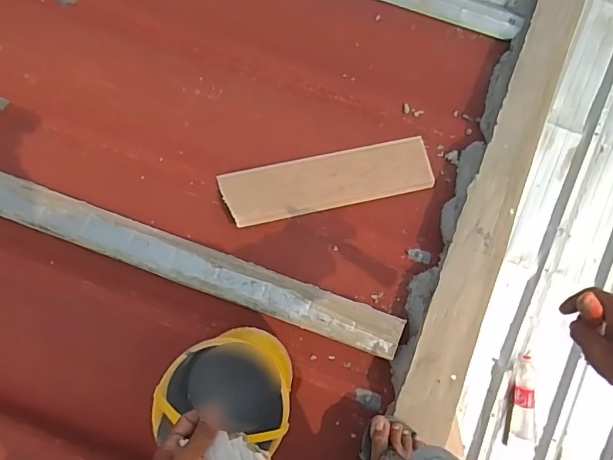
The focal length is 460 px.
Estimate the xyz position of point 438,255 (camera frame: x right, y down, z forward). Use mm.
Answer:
(246, 46, 839)

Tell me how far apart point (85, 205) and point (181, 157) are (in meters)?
0.20

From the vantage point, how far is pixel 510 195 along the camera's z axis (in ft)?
2.65

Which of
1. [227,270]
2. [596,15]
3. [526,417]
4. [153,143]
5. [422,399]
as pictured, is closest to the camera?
[422,399]

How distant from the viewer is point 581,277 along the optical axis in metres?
1.81

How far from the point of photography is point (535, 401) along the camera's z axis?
1.75m

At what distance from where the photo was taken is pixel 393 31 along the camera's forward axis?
0.95 m

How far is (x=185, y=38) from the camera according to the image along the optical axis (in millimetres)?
973

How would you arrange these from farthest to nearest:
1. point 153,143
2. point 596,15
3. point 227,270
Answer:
point 596,15 → point 153,143 → point 227,270

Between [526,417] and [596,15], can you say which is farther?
[596,15]

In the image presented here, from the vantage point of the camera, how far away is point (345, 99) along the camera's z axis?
929mm

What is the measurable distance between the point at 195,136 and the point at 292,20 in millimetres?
323

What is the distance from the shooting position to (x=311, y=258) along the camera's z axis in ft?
2.80

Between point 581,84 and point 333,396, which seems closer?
point 333,396

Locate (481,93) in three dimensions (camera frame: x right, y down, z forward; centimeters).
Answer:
(36.3, -28.3, 92.0)

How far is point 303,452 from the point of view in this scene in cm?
80.1

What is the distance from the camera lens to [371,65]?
940 millimetres

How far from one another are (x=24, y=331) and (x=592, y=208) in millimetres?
1977

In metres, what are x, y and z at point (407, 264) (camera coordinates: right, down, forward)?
(0.190, 0.064, 0.846)

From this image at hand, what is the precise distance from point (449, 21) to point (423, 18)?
55 millimetres

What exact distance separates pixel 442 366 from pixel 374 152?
419 millimetres

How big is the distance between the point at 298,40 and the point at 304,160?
0.860 feet
